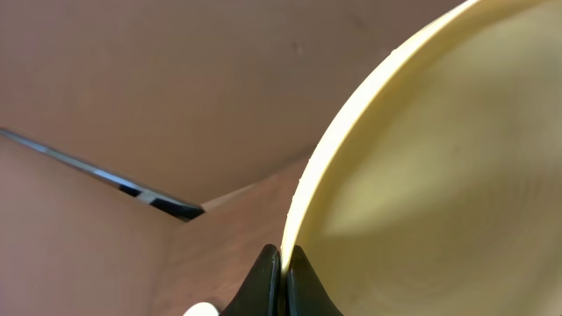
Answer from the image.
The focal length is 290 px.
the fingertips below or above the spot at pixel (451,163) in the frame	below
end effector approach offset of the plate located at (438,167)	0.5 inches
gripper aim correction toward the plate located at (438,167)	2.1 inches right; 1.1 inches up
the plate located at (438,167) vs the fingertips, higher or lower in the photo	higher
